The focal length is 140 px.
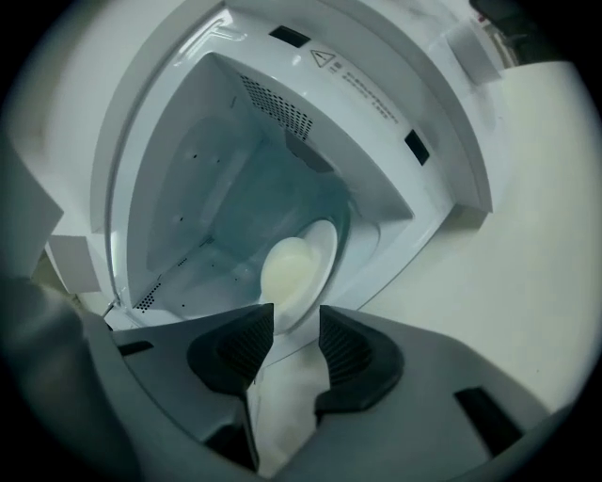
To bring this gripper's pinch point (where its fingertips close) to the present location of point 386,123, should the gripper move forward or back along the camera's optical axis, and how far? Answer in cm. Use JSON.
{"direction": "back", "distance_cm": 4.5}

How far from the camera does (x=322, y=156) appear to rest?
133 mm

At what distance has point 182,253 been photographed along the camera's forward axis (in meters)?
0.235

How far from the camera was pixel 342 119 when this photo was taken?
0.061m

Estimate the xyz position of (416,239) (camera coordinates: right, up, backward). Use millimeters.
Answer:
(91, -1, -94)

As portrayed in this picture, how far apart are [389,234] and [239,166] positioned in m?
0.294

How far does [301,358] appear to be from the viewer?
15.3 centimetres

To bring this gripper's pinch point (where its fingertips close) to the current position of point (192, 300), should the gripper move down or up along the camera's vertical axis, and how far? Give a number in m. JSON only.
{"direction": "down", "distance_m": 0.057}

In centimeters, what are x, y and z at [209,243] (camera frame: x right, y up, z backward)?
(-23.1, -1.4, -32.5)

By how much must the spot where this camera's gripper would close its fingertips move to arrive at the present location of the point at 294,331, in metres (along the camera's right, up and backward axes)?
(0.002, -0.041, -0.021)

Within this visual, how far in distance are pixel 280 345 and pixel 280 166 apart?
32.1cm

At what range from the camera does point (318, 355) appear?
0.457ft

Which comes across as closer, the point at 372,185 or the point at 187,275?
the point at 372,185

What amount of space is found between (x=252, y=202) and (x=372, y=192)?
0.284 metres

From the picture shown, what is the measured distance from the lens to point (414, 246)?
9.6 centimetres

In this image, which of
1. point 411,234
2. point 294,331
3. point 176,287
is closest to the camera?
point 411,234

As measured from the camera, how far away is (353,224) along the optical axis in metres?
0.147

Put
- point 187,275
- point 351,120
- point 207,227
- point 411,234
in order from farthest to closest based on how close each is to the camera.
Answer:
point 207,227, point 187,275, point 411,234, point 351,120

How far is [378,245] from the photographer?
0.105 meters

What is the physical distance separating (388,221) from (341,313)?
0.266 ft

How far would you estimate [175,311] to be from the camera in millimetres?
162

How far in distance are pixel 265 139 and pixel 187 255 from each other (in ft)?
0.950

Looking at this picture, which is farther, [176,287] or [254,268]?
[254,268]

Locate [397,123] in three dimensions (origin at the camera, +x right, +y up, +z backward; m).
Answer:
(0.058, 0.068, -0.061)

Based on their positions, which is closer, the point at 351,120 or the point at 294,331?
the point at 351,120

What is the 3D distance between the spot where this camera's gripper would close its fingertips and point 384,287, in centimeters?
9.4

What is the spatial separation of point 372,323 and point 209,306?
0.270 meters
